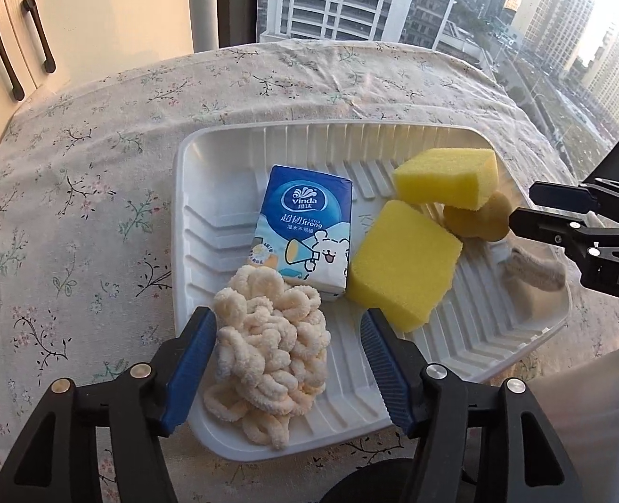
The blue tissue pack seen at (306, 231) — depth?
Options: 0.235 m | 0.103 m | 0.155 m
0.155 m

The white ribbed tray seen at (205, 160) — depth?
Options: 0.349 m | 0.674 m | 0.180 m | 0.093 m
0.180 m

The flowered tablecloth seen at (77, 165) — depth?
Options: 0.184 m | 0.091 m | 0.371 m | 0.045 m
0.184 m

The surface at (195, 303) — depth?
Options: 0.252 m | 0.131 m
0.131 m

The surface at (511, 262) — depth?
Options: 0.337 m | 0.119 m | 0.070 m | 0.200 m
0.200 m

